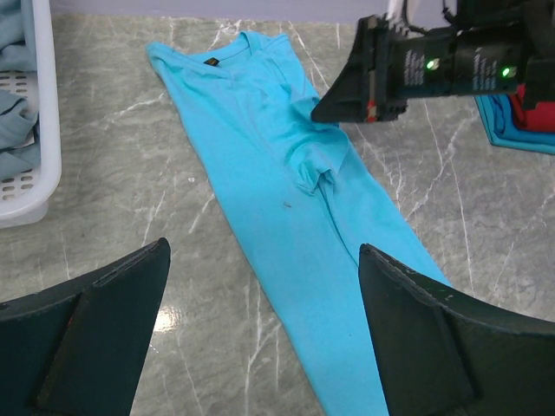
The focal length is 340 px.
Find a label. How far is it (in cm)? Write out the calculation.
Position in the image: (413, 58)
Edges: (414, 51), (414, 85)
Size in the image = 85 - 51 = 34 px
Real size ≈ 2.9 cm
Depth = focal length × real size / size in the image = 340 × 2.9 / 34 = 29.0 cm
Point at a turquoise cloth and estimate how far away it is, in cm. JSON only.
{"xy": [301, 201], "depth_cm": 41.5}
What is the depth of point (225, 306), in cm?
35.1
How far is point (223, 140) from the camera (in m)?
0.422
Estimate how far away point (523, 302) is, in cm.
45.2
